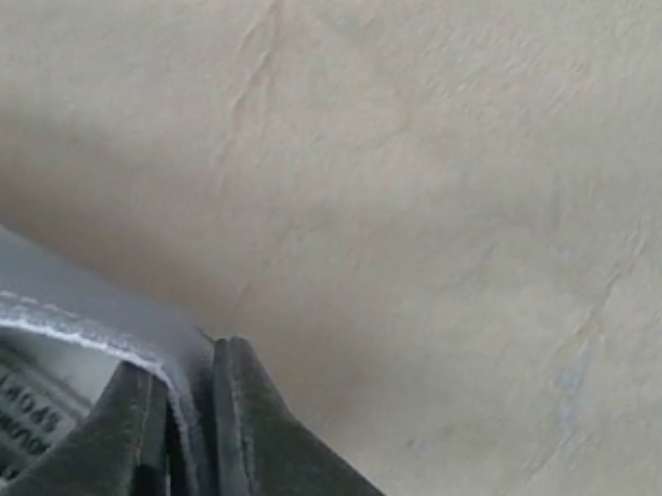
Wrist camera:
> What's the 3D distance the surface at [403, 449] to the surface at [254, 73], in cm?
9cm
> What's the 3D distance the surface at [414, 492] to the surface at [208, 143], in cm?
9cm
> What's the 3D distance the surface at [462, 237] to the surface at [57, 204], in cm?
9cm
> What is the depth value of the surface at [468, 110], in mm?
It's roughly 208mm from the lens.
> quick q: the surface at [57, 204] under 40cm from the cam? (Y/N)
Y
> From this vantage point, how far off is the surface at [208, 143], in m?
I'd estimate 0.21m.
